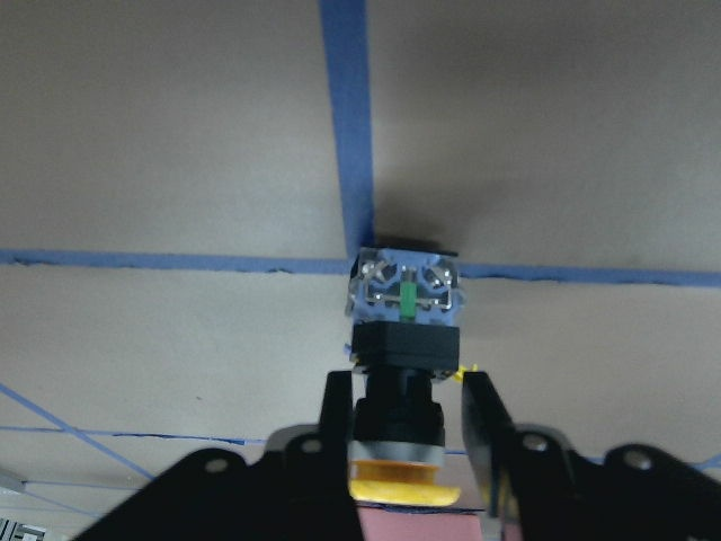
### What is the true 3D distance from the spot at pixel (67, 30) to the spot at pixel (16, 117)?
a: 117 millimeters
b: 38 millimeters
c: 66 millimeters
b

### When you look at this picture and think about how far things are from the camera, which would you say is nearer, the spot at pixel (247, 322) or the spot at pixel (67, 30)?
a: the spot at pixel (247, 322)
b: the spot at pixel (67, 30)
b

### Which of the spot at pixel (12, 280) and the spot at pixel (16, 117) is the camera farther from?
a: the spot at pixel (12, 280)
b: the spot at pixel (16, 117)
a

### What distance separates the spot at pixel (193, 105) from the camera?
a: 77 millimeters
b: 135 millimeters
b

### The spot at pixel (416, 263) — depth?
a: 332 millimeters
b: 163 millimeters
b

### How far is the spot at pixel (389, 255) from me, looking through this camera?
a: 163 millimeters
b: 318 millimeters
a

